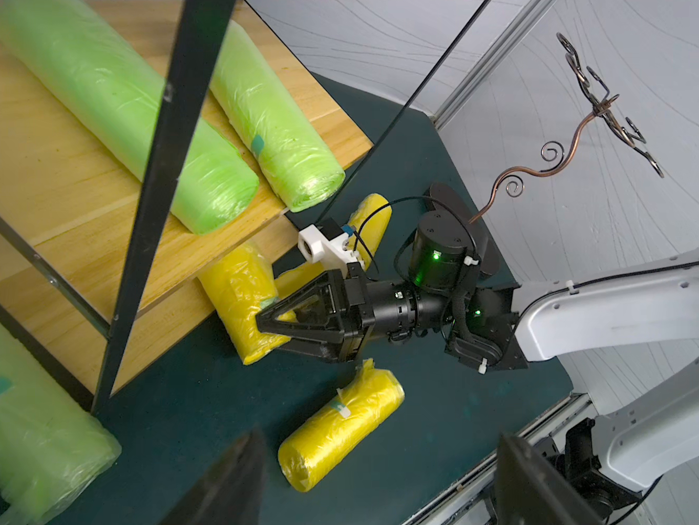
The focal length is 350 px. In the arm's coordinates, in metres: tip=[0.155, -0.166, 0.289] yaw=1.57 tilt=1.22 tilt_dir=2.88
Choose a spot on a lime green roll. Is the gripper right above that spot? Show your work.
Lime green roll: at (305, 175)
Spot straight below the gripper: (180, 519)
Offset right in the picture ≈ -0.011 m (measured parallel to the ground, though from here the point appears right of the landing spot)
Offset up in the picture ≈ 0.181 m
Picture right, in the arm's axes = (cos(yaw), sin(yaw)) = (cos(1.57), sin(1.57)) = (0.001, 1.000)
Picture up, in the arm's axes = (-sin(yaw), cos(yaw)) = (-1.000, 0.001)
Move = offset right × picture right + offset up × picture up = -0.011 × (0.001, 1.000) + 0.181 × (-1.000, 0.001) = (-0.181, -0.011) m
Target = tip + move = (0.155, -0.166) + (-0.181, -0.011) = (-0.026, -0.177) m
Distance to move = √((-0.181)² + (-0.011)²) = 0.181 m
Lined up (within 0.02 m)? 0.181 ≥ 0.02, so no
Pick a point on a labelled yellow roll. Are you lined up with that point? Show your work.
Labelled yellow roll: at (239, 282)
Spot straight below the gripper: (180, 519)
Offset right in the picture ≈ -0.014 m (measured parallel to the ground, though from here the point appears right of the landing spot)
Offset up in the picture ≈ 0.172 m
Picture right, in the arm's axes = (cos(yaw), sin(yaw)) = (cos(1.57), sin(1.57)) = (0.001, 1.000)
Picture up, in the arm's axes = (-sin(yaw), cos(yaw)) = (-1.000, 0.001)
Move = offset right × picture right + offset up × picture up = -0.014 × (0.001, 1.000) + 0.172 × (-1.000, 0.001) = (-0.172, -0.014) m
Target = tip + move = (0.155, -0.166) + (-0.172, -0.014) = (-0.017, -0.180) m
Distance to move = √((-0.172)² + (-0.014)²) = 0.173 m
Lined up (within 0.02 m)? 0.173 ≥ 0.02, so no
